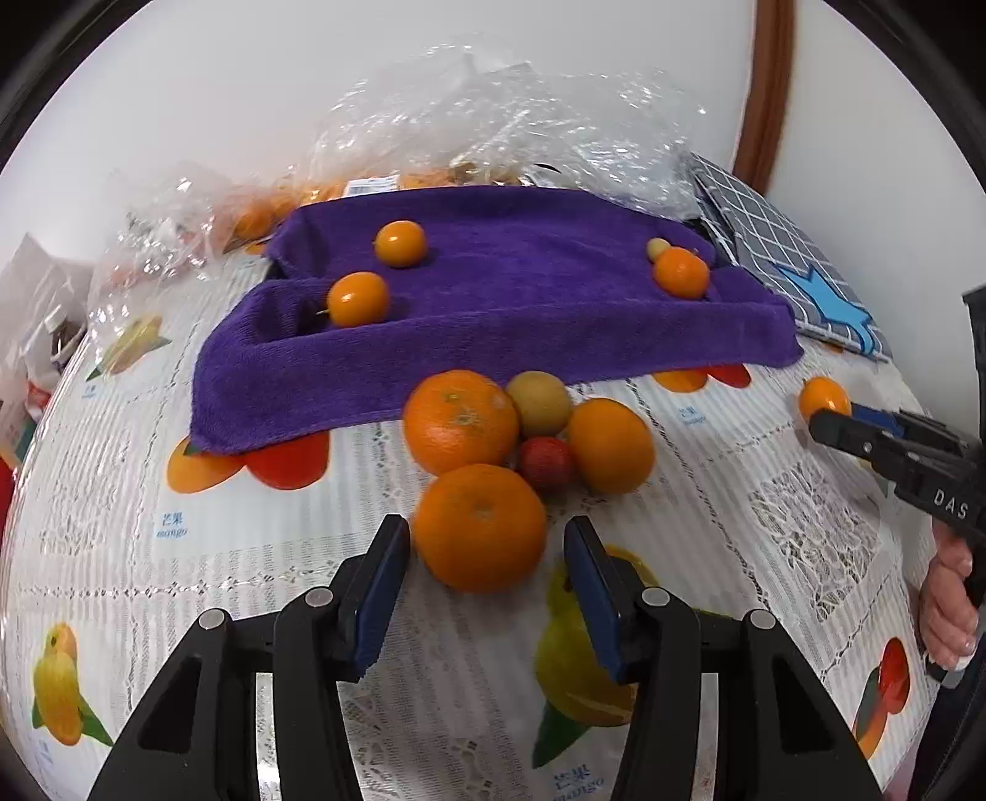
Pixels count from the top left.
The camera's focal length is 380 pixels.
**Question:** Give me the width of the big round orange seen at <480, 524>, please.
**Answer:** 38 millimetres

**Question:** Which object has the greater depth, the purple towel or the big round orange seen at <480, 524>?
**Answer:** The purple towel

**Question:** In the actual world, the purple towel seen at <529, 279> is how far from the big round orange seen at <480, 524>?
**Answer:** 184 millimetres

